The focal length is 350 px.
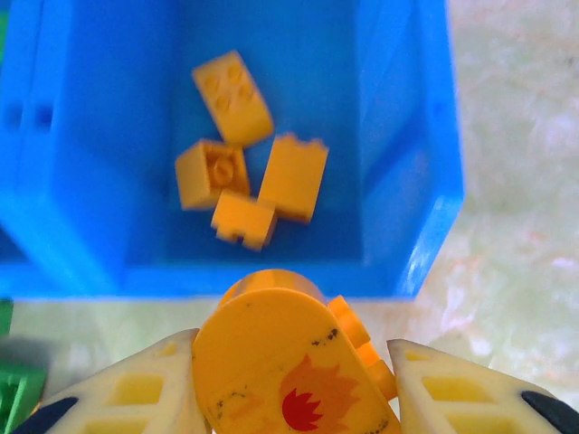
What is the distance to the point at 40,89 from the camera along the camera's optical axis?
0.12m

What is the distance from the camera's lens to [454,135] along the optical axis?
0.12 metres

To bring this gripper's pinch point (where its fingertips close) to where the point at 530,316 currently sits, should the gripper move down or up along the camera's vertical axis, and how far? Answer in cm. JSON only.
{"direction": "down", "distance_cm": 2.6}

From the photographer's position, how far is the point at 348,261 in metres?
0.22

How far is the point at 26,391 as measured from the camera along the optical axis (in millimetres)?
195

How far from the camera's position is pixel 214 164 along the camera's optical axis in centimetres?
21.2

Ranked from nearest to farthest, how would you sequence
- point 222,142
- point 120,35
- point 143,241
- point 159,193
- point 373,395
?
point 373,395 < point 120,35 < point 143,241 < point 159,193 < point 222,142

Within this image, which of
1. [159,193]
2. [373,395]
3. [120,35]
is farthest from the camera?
[159,193]

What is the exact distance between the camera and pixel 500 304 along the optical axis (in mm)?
219

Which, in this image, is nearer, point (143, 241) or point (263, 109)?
point (143, 241)

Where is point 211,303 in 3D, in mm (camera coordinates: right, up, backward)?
(-51, -54, -220)

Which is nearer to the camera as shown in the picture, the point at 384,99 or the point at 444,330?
the point at 384,99

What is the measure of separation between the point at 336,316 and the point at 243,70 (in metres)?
0.19

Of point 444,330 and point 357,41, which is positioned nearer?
point 444,330

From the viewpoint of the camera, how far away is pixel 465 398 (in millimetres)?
62

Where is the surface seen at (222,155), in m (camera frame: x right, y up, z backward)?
(-0.043, 0.038, -0.217)

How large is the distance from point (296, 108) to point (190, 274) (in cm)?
13.5

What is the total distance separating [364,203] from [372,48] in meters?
0.09

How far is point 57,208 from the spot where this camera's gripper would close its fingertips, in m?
0.10

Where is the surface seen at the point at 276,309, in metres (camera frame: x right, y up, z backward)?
(-0.003, -0.017, -0.067)

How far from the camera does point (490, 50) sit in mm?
250

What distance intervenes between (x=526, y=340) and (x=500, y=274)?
42mm

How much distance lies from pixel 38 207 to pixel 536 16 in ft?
1.08

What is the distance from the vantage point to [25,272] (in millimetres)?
169

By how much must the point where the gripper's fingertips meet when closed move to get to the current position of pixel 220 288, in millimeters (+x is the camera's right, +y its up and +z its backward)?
(-36, 3, -75)

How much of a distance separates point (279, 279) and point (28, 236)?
114 mm

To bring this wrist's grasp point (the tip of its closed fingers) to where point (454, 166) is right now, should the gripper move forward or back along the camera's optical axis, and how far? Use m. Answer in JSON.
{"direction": "forward", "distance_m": 0.026}
